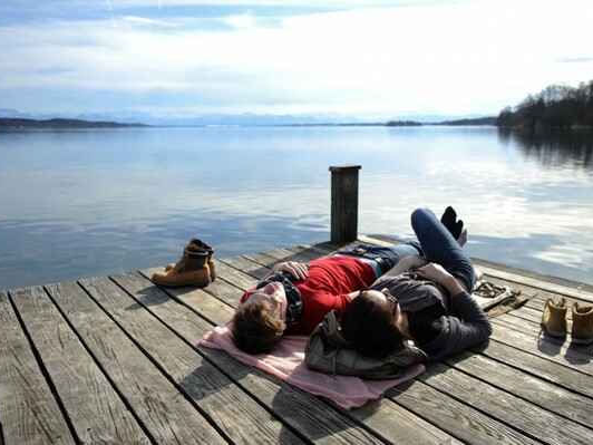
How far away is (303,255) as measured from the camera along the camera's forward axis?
6699mm

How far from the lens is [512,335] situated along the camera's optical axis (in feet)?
13.2

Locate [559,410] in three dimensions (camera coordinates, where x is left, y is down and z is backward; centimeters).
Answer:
(-146, 105, -295)

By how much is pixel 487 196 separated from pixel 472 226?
6.26m

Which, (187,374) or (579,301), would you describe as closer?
(187,374)

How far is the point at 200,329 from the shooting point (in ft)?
14.0

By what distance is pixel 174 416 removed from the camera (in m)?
2.99

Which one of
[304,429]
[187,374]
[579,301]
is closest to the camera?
[304,429]

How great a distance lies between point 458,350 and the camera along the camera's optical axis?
3654mm

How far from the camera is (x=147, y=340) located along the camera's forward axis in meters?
4.06

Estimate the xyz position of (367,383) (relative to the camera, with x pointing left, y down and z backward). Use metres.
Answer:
(-0.43, 0.98, -3.25)

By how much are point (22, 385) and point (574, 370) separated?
3.51 meters

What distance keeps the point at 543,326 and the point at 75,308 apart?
3.96 meters

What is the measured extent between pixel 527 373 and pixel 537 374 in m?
0.06

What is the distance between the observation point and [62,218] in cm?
1600

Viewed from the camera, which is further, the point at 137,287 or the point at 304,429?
the point at 137,287

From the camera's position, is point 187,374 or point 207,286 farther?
point 207,286

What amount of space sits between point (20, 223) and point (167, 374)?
1369 cm

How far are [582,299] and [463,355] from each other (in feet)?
5.94

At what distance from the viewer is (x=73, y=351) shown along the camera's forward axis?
3879mm

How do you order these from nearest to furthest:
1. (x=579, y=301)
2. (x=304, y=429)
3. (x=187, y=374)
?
(x=304, y=429)
(x=187, y=374)
(x=579, y=301)

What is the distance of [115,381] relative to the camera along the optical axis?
3.40 metres

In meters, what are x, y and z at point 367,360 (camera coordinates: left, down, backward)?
(-0.43, 0.84, -3.24)
